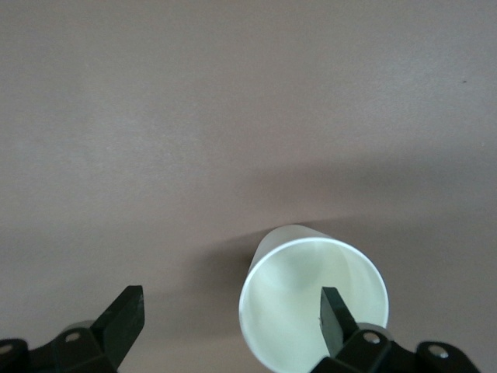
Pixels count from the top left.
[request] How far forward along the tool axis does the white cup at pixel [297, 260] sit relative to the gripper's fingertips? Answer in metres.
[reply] ~0.071 metres.
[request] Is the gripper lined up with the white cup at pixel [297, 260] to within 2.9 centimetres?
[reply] No.
